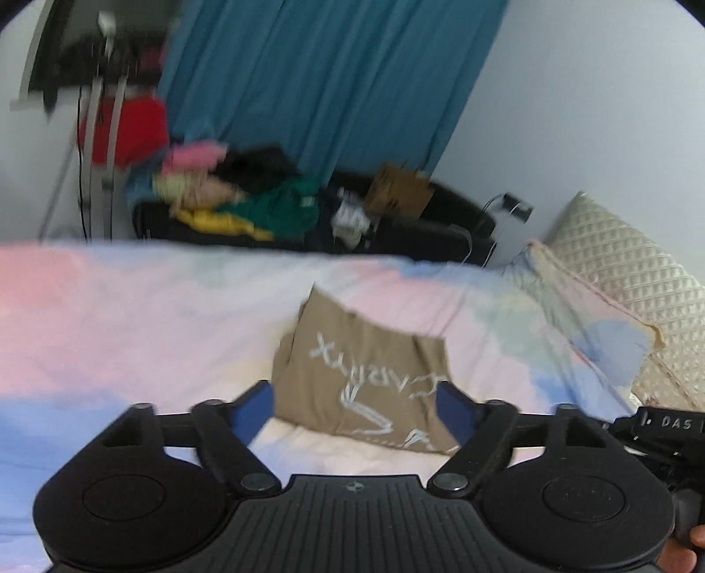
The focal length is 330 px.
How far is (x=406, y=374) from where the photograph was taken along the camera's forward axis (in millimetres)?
521

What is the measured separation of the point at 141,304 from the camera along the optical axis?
43.3cm

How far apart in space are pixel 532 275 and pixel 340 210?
2.898 ft

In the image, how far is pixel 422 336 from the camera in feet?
1.979

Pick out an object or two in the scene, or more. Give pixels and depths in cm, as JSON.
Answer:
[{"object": "pastel bedsheet", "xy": [132, 318], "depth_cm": 40.6}, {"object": "blue curtain", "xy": [331, 79], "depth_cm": 131.4}, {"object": "pillow", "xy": [626, 273], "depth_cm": 97.3}]

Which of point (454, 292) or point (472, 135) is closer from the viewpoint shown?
point (454, 292)

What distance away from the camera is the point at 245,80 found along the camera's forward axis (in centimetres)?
113.9

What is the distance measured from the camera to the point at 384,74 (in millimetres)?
1395

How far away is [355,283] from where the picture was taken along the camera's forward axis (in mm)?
696

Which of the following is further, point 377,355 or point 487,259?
point 487,259

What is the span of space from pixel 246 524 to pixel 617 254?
1.453 m

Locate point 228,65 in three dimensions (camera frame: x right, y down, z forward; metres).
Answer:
(-0.557, -1.049, 1.056)

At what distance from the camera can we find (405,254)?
1241 millimetres

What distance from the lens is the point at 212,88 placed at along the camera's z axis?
1094mm

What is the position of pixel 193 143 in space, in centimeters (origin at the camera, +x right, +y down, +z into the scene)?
(-70.4, -70.6, 116.3)

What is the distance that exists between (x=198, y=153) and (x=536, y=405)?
1.443 metres

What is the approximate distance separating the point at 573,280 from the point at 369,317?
971mm
